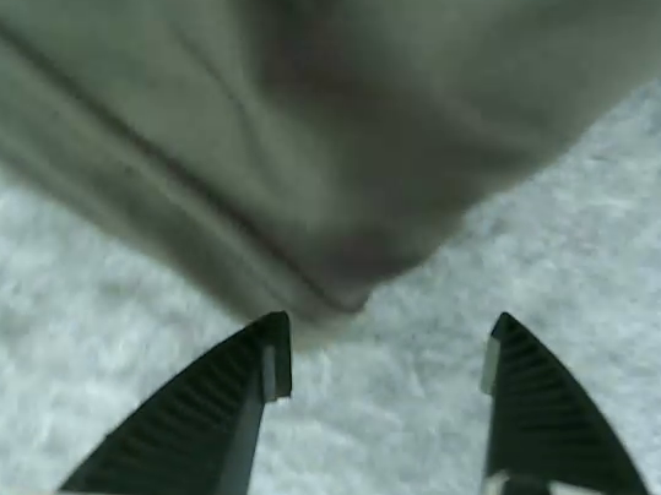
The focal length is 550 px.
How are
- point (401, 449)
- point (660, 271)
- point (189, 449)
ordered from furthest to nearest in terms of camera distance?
point (401, 449) > point (660, 271) > point (189, 449)

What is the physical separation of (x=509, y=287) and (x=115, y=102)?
4.07 inches

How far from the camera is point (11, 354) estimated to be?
0.14 metres

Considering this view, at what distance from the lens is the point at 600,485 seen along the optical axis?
0.08 m

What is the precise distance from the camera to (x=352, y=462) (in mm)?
173

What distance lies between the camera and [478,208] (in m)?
0.13

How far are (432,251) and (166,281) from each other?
66 millimetres

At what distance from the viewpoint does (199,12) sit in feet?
0.35

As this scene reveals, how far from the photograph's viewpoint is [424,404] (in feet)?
0.53

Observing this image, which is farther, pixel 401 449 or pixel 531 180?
pixel 401 449

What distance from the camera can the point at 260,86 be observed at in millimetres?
113

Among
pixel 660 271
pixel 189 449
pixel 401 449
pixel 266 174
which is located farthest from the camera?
pixel 401 449

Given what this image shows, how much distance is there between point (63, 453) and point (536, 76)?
16.0 cm

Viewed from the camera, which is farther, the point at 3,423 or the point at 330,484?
the point at 330,484

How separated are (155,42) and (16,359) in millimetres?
90

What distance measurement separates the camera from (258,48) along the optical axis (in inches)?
4.28

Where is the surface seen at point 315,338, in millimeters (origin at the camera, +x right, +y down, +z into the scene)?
(-4, 24, 147)

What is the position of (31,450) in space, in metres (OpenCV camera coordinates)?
(-0.086, 0.058, 0.160)

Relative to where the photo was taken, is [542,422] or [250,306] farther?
[250,306]

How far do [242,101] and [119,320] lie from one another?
65 mm

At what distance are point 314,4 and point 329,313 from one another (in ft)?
0.24

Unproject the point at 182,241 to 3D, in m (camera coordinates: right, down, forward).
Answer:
(-0.035, -0.001, 0.130)

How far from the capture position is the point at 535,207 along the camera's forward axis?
0.436 feet
